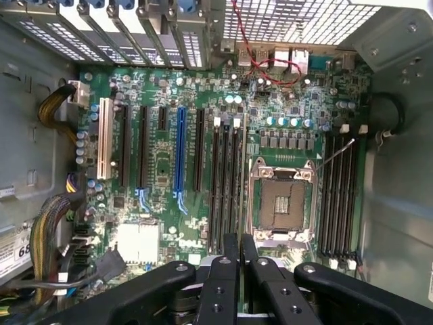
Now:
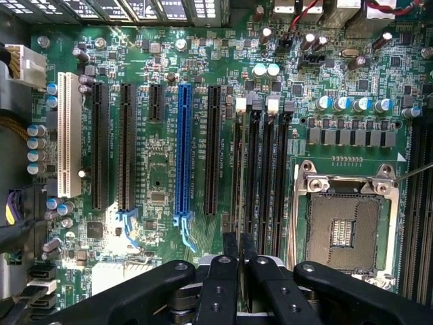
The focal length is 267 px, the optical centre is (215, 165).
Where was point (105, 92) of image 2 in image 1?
[129, 110]
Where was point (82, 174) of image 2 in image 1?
[113, 164]
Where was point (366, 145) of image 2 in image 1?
[297, 148]
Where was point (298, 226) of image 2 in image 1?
[253, 200]
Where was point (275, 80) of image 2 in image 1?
[239, 105]
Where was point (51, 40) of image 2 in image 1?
[93, 75]
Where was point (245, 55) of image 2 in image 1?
[221, 89]
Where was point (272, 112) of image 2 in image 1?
[237, 126]
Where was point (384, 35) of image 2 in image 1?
[305, 80]
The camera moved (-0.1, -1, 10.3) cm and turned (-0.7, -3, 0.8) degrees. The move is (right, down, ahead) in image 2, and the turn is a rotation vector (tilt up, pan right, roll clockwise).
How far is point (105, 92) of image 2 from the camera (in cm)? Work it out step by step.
Same point in image 1: (129, 110)
Lens distortion: small
With the camera's turn undone = (129, 110) rotated by (0.7, 3, -0.8) degrees = (143, 109)
Disparity in x = 143 − 105 = 38 px
Pixels from centre = 143 − 215 = -72 px
Depth = (focal length × move right − pixels from centre × move ahead) ÷ disparity = (267 × (-0.1) − (-72) × 10.3) ÷ 38 = (-26.7 − (-741.6)) ÷ 38 = 714.9 ÷ 38 = 18.8 cm
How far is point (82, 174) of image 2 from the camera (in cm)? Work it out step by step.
Same point in image 1: (113, 164)
Lens distortion: small
With the camera's turn undone = (113, 164) rotated by (0.7, 3, -0.8) degrees = (129, 162)
Disparity in x = 129 − 82 = 47 px
Pixels from centre = 129 − 215 = -86 px
Depth = (focal length × move right − pixels from centre × move ahead) ÷ disparity = (267 × (-0.1) − (-86) × 10.3) ÷ 47 = (-26.7 − (-885.8)) ÷ 47 = 859.1 ÷ 47 = 18.3 cm
